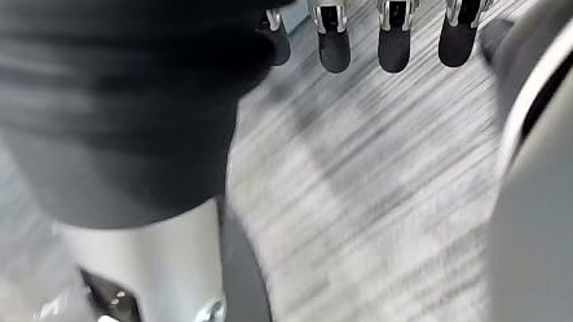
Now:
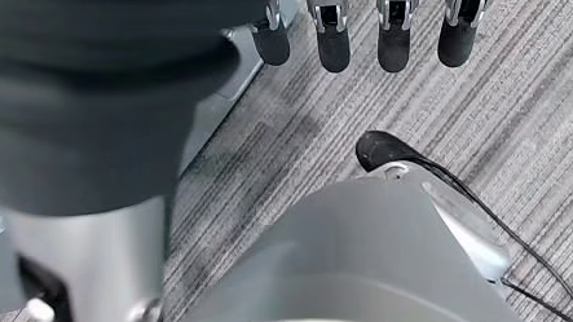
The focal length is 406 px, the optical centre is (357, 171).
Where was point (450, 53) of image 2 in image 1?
on the gripper
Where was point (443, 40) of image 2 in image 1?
on the gripper
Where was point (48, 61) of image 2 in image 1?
on the gripper
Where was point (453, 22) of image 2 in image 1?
on the gripper
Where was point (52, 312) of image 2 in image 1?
on the gripper
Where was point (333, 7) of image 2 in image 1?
on the gripper
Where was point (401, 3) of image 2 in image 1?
on the gripper
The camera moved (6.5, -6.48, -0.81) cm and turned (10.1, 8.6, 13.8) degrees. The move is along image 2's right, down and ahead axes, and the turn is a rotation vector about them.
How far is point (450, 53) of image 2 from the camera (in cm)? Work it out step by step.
In image 1: it moves with the camera, so can't triangulate
Depth: about 18.0 cm
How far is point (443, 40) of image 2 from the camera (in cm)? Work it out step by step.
In image 1: it moves with the camera, so can't triangulate
Depth: about 17.6 cm
